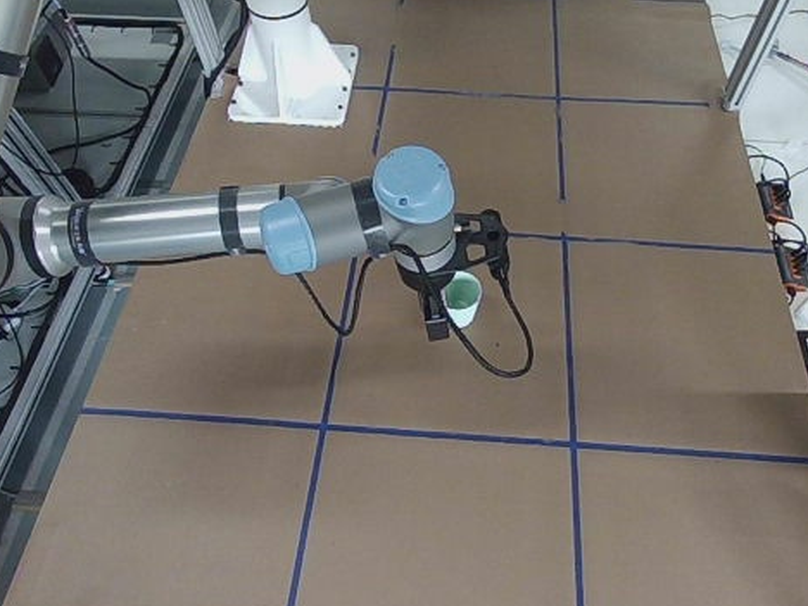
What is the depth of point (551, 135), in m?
1.396
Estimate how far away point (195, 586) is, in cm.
89.3
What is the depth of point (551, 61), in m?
1.546
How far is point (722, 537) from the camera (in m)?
0.928
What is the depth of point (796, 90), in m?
1.639
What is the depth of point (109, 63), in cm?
259.4
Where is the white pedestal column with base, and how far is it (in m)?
(292, 73), 1.383 m
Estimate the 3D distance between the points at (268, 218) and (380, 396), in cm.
51.5
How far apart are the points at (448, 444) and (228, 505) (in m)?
0.341
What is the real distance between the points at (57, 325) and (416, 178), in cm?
179.2
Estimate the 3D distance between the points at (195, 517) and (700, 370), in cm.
83.6
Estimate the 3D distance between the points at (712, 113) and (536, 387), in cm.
79.3
